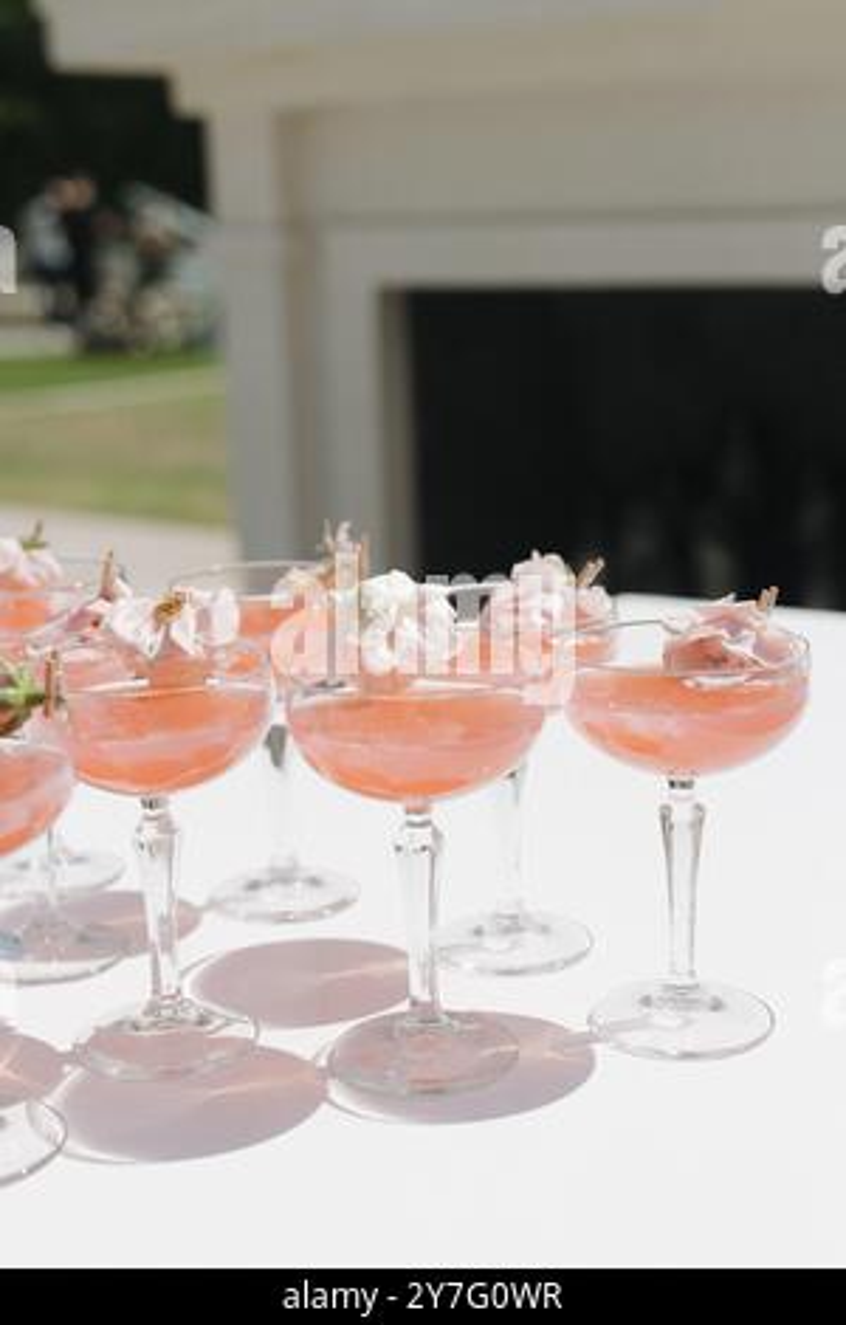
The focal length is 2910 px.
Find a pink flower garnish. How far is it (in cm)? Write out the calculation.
Pixel: (176, 621)
Edge pixels: (105, 627), (238, 618)
Apparent size = √((238 − 105)² + (627 − 618)²) = 133 px
True size ≈ 4.4 cm
Depth = focal length × true size / apparent size = 2910 × 4.4 / 133 = 96.3 cm
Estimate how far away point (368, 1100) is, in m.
0.937
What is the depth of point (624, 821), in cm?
120.7
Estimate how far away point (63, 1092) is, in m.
0.954
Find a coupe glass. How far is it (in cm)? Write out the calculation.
Pixel: (418, 776)
Edge pixels: (424, 1092), (475, 590)
Apparent size = √((475 − 424)² + (1092 − 590)²) = 505 px
True size ≈ 16.6 cm
Depth = focal length × true size / apparent size = 2910 × 16.6 / 505 = 95.7 cm
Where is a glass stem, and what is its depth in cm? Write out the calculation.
Pixel: (421, 911)
Edge pixels: (418, 807), (424, 1024)
Apparent size = √((424 − 418)² + (1024 − 807)²) = 217 px
True size ≈ 7.2 cm
Depth = focal length × true size / apparent size = 2910 × 7.2 / 217 = 96.6 cm
